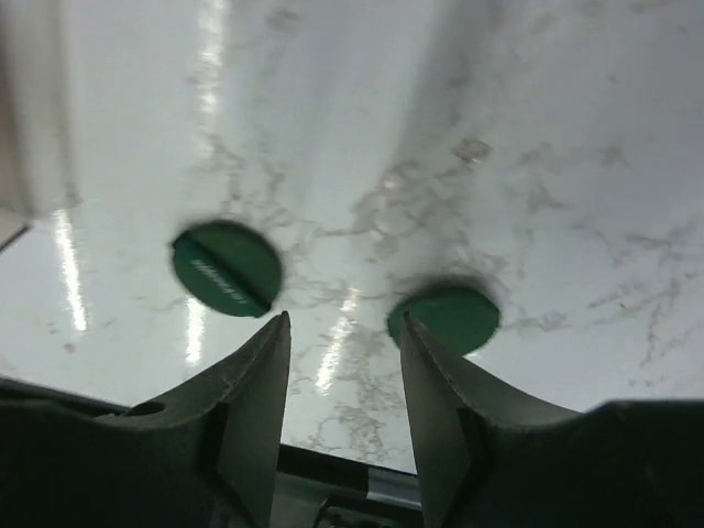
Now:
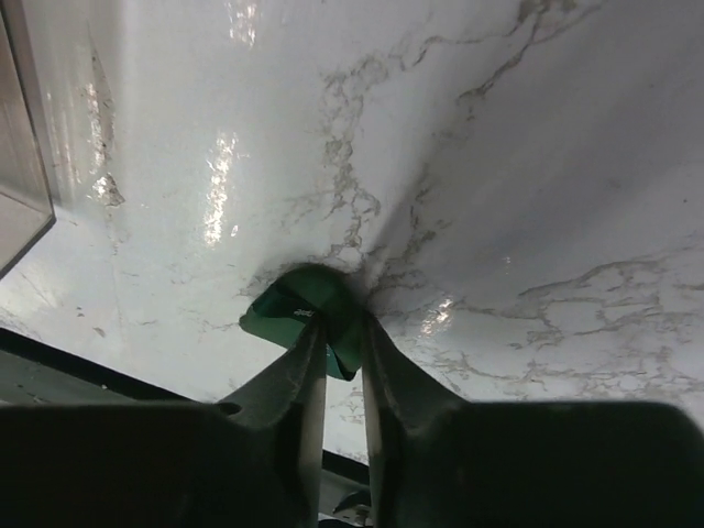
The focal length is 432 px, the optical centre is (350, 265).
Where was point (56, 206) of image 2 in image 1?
[29, 217]
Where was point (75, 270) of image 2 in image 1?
[47, 279]
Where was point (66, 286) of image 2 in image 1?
[40, 300]
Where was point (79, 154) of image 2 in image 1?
[47, 169]
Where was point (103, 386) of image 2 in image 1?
hidden
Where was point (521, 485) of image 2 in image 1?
on the gripper
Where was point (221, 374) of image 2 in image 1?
[175, 367]
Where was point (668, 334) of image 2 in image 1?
[459, 223]
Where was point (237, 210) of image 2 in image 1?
[158, 190]
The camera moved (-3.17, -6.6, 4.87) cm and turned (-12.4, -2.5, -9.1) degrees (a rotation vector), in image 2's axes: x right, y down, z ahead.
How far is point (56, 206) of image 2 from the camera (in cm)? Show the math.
Same point in image 1: (29, 217)
Lens distortion: small
Corrected for the turn = (29, 217) rotated by (12.4, 2.5, 9.1) degrees = (58, 70)
Shift in y = 70 - 206 = -136 px
Pixels from centre = 70 - 265 = -195 px
Depth = (focal length × move down - pixels from centre × move ahead) / shift = (432 × (-6.6) - (-195) × 4.87) / (-136) = (-2851.2 - (-949.65)) / (-136) = -1901.55 / (-136) = 14.0 cm
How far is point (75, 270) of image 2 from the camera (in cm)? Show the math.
Same point in image 1: (47, 279)
Lens distortion: small
Corrected for the turn = (47, 279) rotated by (12.4, 2.5, 9.1) degrees = (75, 139)
Shift in y = 139 - 270 = -131 px
Pixels from centre = 139 - 265 = -126 px
Depth = (focal length × move down - pixels from centre × move ahead) / shift = (432 × (-6.6) - (-126) × 4.87) / (-131) = (-2851.2 - (-613.62)) / (-131) = -2237.58 / (-131) = 17.1 cm
